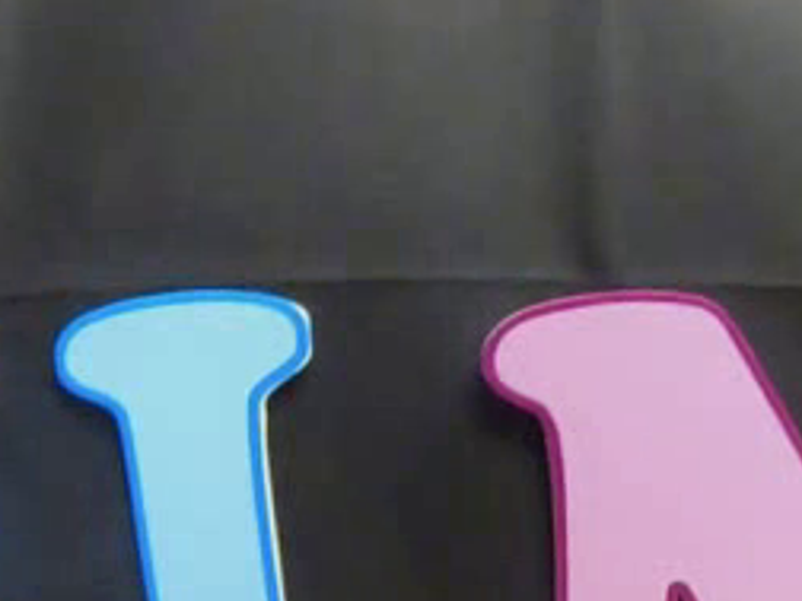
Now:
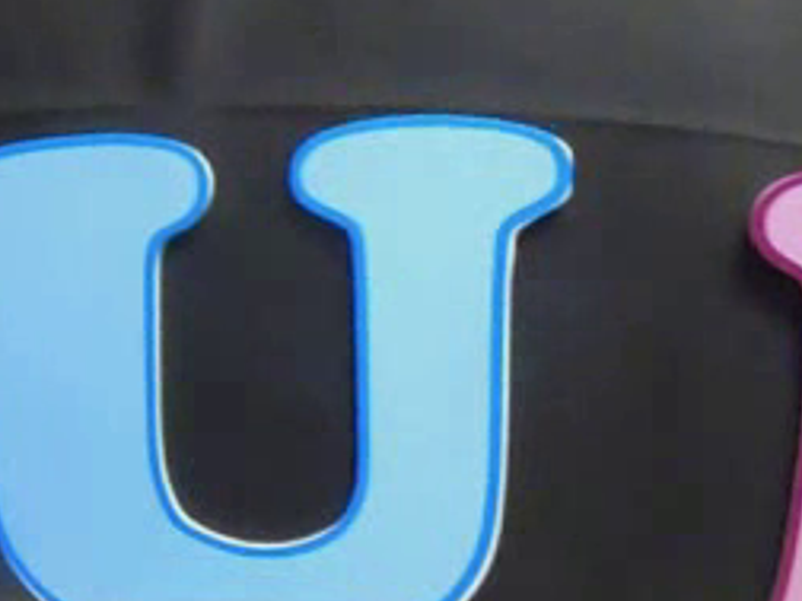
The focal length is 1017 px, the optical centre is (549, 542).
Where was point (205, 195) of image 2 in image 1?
out of view
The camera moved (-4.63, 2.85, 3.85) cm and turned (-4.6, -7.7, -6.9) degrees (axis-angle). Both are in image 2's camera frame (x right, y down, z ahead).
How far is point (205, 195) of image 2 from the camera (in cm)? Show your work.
Match in image 1: out of view, so can't triangulate
Depth by eye ≈ 45.9 cm
